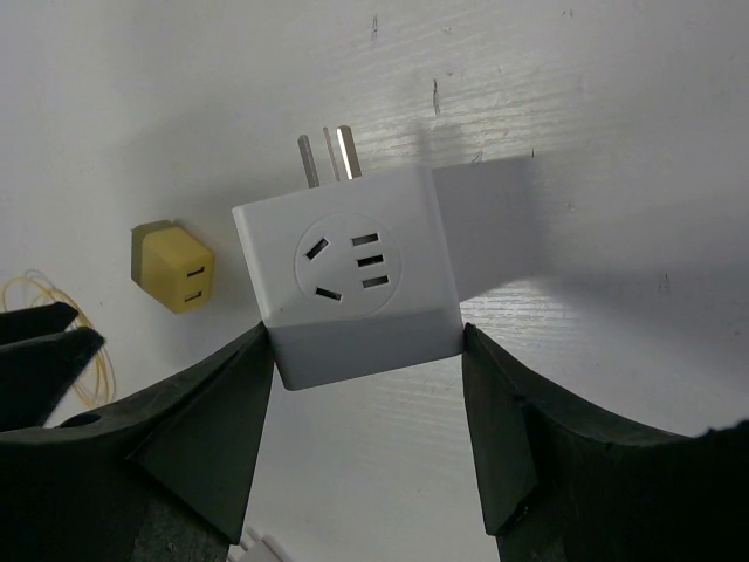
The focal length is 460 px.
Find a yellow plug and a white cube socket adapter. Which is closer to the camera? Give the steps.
Yellow plug: pixel (170, 264), depth ~ 25.4 cm
White cube socket adapter: pixel (346, 258), depth ~ 12.6 cm
Compare the depths: 12.6 < 25.4
Answer: white cube socket adapter
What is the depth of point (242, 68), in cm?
21.5
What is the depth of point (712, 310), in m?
0.138
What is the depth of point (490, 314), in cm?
18.0
